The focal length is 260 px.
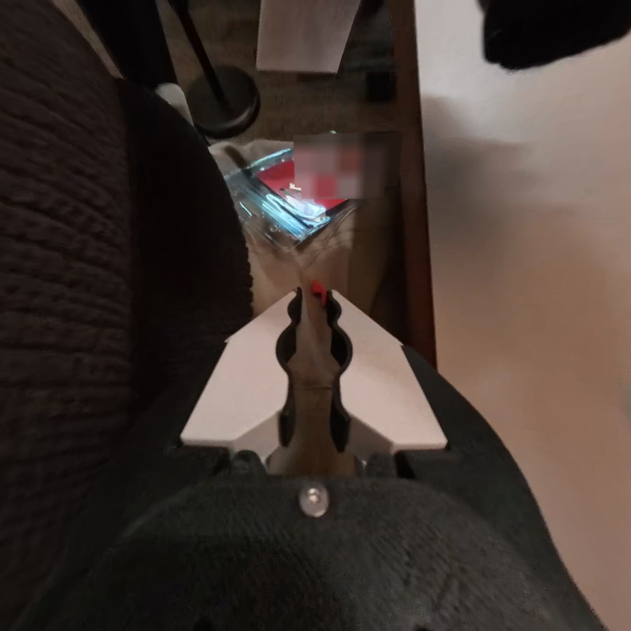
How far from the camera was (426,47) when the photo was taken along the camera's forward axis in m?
0.117

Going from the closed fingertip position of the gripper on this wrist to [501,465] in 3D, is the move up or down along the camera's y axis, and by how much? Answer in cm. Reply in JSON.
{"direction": "down", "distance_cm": 4.8}

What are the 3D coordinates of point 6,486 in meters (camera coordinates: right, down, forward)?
(-0.073, 0.040, 0.063)

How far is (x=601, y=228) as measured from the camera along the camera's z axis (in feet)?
0.346

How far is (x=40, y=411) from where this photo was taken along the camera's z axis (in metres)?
0.071

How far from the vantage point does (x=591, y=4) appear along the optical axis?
1.94 inches

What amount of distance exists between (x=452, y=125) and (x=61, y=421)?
6.91 inches

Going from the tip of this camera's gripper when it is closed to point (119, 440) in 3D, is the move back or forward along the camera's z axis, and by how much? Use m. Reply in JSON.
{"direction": "back", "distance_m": 0.069}

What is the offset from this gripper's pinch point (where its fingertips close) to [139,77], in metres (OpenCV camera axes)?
(-0.131, -0.164, 0.045)

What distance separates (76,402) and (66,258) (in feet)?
0.146

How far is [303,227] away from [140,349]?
0.369ft

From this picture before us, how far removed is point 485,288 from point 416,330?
0.031m

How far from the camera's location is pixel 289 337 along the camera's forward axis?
0.336 ft

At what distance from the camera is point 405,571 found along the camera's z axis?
4.1 cm

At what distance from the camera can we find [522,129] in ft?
0.365

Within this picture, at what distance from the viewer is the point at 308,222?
0.168 metres

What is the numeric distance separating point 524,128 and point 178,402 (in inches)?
6.56

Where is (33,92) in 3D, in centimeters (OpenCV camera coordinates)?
(-8.3, -6.6, 7.8)

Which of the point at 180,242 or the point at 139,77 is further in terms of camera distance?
the point at 139,77

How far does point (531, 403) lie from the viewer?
0.100 meters

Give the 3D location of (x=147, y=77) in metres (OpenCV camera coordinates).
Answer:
(-0.127, -0.180, 0.200)

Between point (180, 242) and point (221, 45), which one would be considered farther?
point (221, 45)

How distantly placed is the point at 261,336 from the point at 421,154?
0.334ft

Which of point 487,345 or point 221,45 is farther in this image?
point 221,45

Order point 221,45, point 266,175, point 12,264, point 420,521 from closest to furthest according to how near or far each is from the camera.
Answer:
1. point 420,521
2. point 12,264
3. point 266,175
4. point 221,45

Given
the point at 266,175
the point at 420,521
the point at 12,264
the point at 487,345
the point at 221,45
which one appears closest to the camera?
the point at 420,521

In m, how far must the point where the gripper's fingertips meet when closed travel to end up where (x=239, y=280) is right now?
0.042
